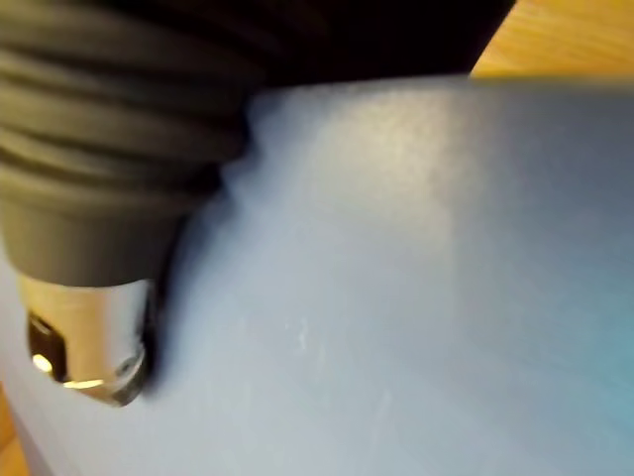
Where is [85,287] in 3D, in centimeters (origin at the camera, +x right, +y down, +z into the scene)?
(-8.3, 1.4, 11.0)

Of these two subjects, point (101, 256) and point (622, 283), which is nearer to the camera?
point (622, 283)

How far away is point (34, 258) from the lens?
4.01 inches

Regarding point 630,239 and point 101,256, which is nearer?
point 630,239

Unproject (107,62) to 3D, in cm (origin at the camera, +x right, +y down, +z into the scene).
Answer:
(-6.8, -6.3, 9.9)

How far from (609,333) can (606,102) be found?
6.4cm

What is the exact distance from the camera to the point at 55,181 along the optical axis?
0.091 m

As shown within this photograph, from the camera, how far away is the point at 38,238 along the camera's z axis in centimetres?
9.8

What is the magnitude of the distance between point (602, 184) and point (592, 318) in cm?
3.8

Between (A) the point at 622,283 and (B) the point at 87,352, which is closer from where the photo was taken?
(A) the point at 622,283

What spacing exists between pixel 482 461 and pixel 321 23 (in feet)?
0.496

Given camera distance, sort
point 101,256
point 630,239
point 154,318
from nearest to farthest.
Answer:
1. point 630,239
2. point 101,256
3. point 154,318

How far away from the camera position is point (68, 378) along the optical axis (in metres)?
0.130

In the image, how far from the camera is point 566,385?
9.2 cm

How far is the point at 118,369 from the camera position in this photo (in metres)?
0.135

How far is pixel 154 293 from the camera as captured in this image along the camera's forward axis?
0.146 m

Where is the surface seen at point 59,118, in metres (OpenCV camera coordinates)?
(-0.083, -0.044, 0.098)

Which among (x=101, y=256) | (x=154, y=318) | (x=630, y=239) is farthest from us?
(x=154, y=318)

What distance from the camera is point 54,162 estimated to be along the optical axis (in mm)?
89

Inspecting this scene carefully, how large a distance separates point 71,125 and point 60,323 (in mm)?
75

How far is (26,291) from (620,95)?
0.201 metres

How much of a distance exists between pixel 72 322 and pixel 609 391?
0.186 meters

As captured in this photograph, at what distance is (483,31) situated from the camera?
66 mm
